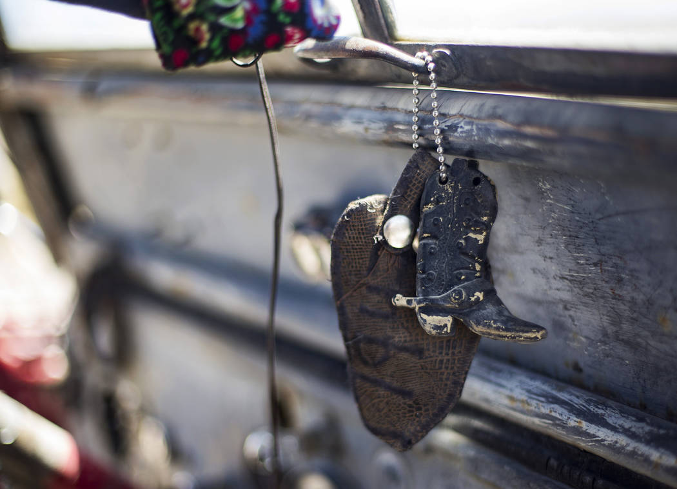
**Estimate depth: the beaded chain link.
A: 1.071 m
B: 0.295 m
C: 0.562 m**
B: 0.295 m

